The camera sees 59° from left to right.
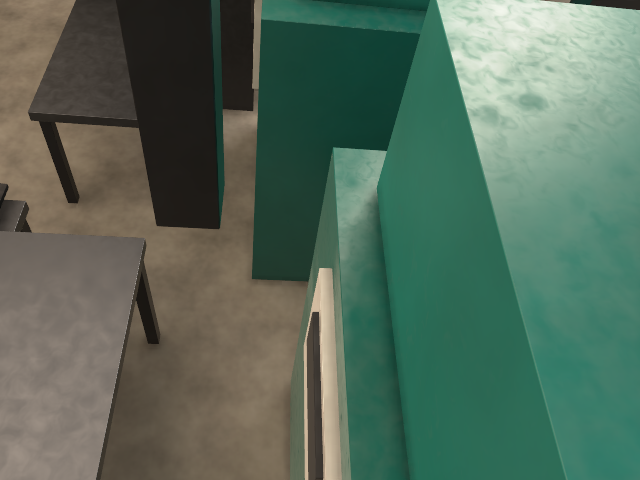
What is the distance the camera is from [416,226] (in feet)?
3.273

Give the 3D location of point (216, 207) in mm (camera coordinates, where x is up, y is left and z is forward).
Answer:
(30, 94, 519)

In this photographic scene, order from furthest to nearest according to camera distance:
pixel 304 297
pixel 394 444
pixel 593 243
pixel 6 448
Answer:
pixel 304 297
pixel 6 448
pixel 394 444
pixel 593 243

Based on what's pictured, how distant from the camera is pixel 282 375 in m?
2.590

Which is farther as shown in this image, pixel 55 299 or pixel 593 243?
pixel 55 299

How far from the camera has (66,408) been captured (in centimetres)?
173.4

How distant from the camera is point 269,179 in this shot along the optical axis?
230.2cm

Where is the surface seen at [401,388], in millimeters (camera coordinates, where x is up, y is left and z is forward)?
(-272, -149, 1044)

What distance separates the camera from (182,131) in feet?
1.463

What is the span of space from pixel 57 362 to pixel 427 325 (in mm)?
1383

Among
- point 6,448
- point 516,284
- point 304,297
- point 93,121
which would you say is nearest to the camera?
point 516,284

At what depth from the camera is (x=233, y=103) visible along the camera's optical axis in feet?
11.793

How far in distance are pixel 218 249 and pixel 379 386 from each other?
2028 mm

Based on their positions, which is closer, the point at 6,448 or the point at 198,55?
the point at 198,55

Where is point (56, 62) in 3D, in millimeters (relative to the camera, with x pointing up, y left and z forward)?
(840, 1247, 2696)

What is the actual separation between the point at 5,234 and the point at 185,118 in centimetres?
195.6

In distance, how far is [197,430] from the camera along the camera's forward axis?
2399 millimetres

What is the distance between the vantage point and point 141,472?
7.461 feet

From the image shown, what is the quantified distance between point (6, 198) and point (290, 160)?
1.736m

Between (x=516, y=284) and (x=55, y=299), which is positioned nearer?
(x=516, y=284)

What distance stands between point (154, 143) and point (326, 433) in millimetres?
794

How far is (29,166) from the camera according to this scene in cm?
316.2

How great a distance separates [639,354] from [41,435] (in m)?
1.654
